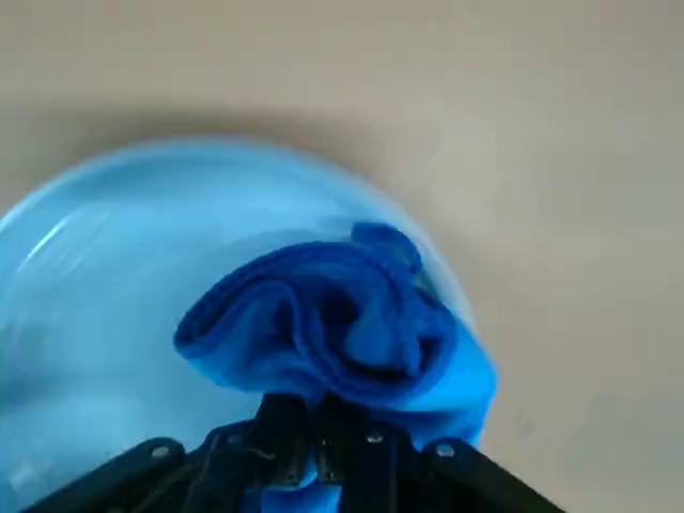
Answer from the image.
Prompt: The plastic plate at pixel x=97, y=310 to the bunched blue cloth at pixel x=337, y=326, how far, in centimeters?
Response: 9.7 centimeters.

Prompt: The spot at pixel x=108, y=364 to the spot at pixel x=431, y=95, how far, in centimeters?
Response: 16.8 centimeters.

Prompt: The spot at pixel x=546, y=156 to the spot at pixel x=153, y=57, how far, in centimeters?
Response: 15.6 centimeters.

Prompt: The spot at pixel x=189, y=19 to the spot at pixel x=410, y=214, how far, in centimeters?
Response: 10.9 centimeters.

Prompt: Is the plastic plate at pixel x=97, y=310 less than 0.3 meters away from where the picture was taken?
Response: Yep.

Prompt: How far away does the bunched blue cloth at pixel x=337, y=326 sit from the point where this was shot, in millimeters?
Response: 140 millimeters.

